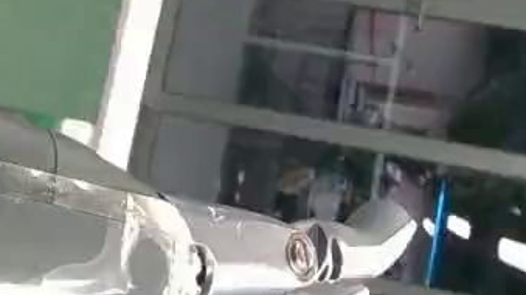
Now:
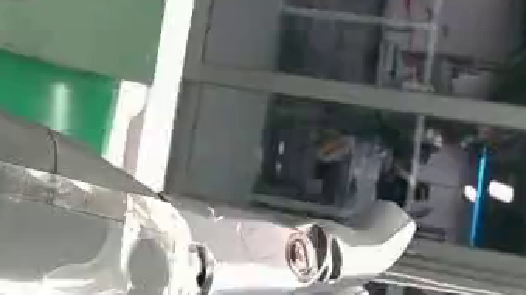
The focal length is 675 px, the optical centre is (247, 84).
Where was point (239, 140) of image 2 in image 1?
[197, 170]
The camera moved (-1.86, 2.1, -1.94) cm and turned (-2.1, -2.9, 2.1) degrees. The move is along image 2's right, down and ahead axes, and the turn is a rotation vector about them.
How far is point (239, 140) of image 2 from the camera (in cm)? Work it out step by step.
Same point in image 1: (197, 170)
Lens distortion: small
Without the rotation = (197, 170) rotated by (2.1, 2.9, -2.1) degrees = (234, 146)
Shift in y = 146 - 140 = 6 px, too small to triangulate
Depth ≈ 230.9 cm
